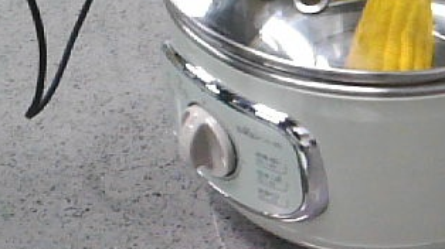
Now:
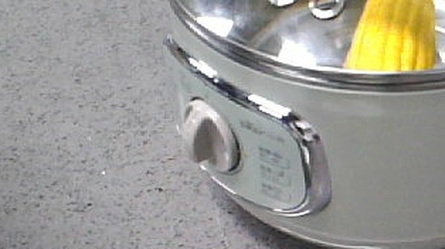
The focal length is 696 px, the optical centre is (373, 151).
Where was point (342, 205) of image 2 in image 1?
[339, 210]
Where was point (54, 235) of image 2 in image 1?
[52, 240]
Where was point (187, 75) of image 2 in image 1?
[184, 81]
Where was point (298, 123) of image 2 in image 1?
[295, 129]
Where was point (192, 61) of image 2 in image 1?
[189, 67]
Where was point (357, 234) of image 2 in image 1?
[355, 239]
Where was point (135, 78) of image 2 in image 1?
[133, 83]
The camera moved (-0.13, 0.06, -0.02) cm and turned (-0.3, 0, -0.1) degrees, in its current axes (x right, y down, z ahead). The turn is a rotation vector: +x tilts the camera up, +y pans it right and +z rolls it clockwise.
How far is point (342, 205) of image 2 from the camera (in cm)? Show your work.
Match in image 1: (339, 210)
Lens distortion: small
Without the rotation = (339, 210) rotated by (0.3, 0, 0.1) degrees = (339, 206)
Shift in x = 339 − 342 = -3 px, too small to triangulate
Estimated depth ≈ 34.3 cm
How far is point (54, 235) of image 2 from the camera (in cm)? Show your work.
Match in image 1: (52, 240)
Lens distortion: small
Without the rotation = (52, 240) rotated by (0.3, 0, 0.1) degrees = (52, 236)
Shift in x = 52 − 54 = -2 px, too small to triangulate
Estimated depth ≈ 41.2 cm
